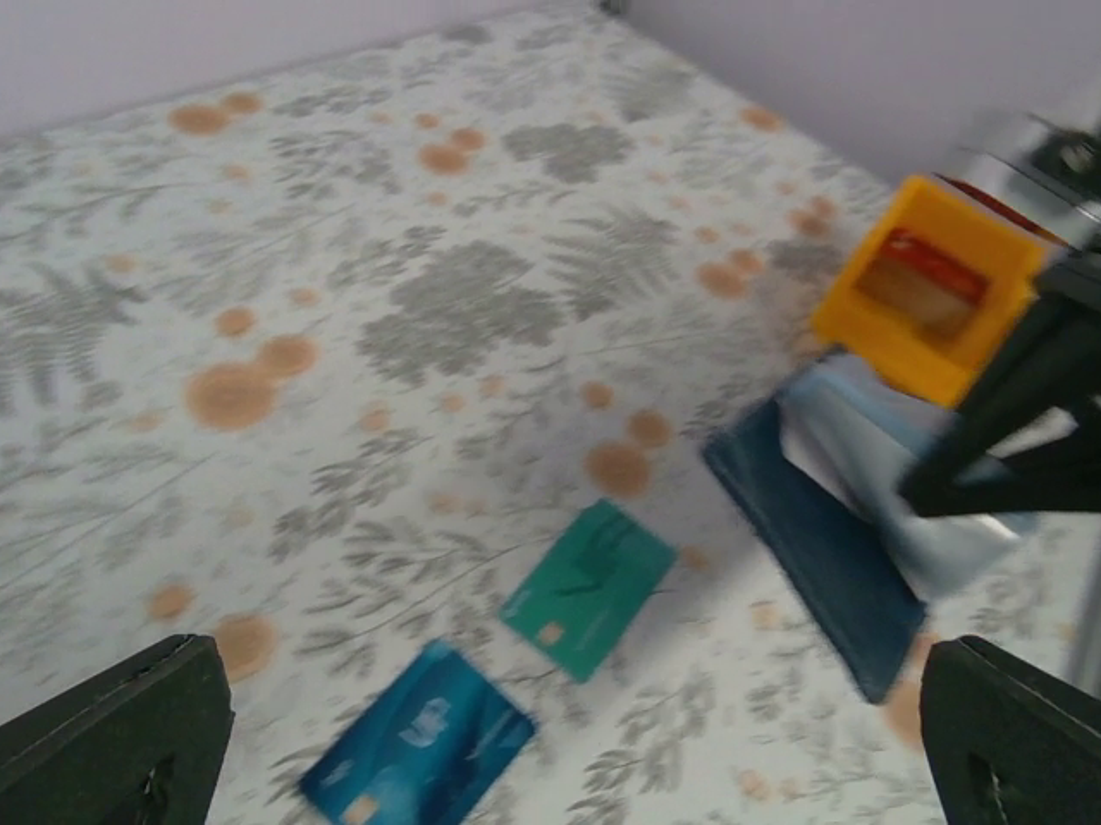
Prompt: From the camera's point of view, does the orange bin at pixel (931, 293) need to move closer or farther to get to the blue VIP card at pixel (429, 746)?
Response: closer

Prompt: does moving the teal-green card at pixel (572, 609) to the orange bin at pixel (931, 293) mean bringing it closer to the camera or farther from the camera?
Response: farther

Prompt: Would the teal-green card at pixel (572, 609) be too wide for fingers opened to 100 mm?
Response: nope

Prompt: In comparison with the teal-green card at pixel (572, 609), is the orange bin at pixel (931, 293) positioned left or right in the photo?
Response: right

Prompt: Toward the blue VIP card at pixel (429, 746): must the orange bin at pixel (931, 293) shift left or right in the frame?
Response: left

Prompt: Which vertical direction in the frame gets the orange bin at pixel (931, 293) over to the blue VIP card at pixel (429, 746)?
Response: down

Prompt: In the image, to move the orange bin at pixel (931, 293) to the teal-green card at pixel (572, 609), is the direction down or up?
Response: down

